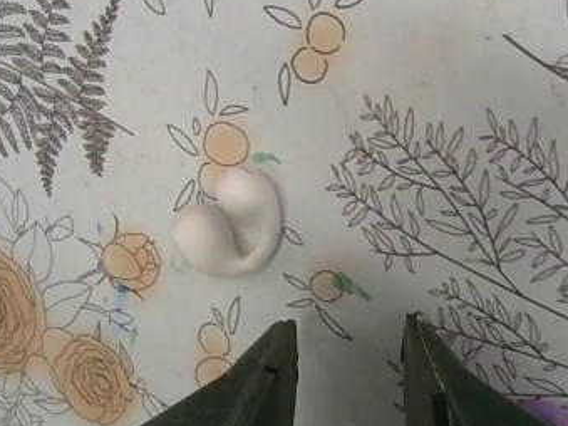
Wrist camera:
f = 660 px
<question>What length does the white earbud seen at [248, 203] have?
A: 14 millimeters
B: 29 millimeters
C: 58 millimeters</question>
<answer>B: 29 millimeters</answer>
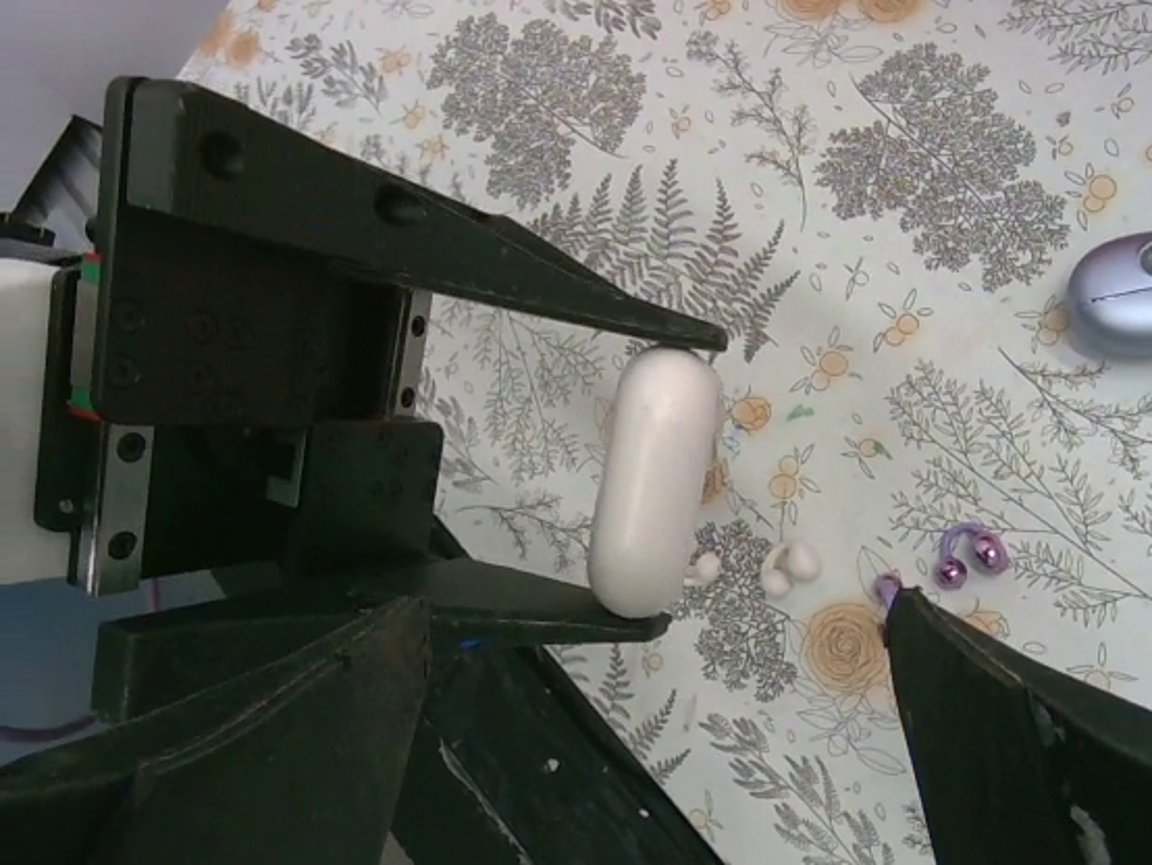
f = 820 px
<question>What length does the white charging case seen at [668, 396] have?
A: 26 millimeters
B: 41 millimeters
C: 65 millimeters</question>
<answer>C: 65 millimeters</answer>
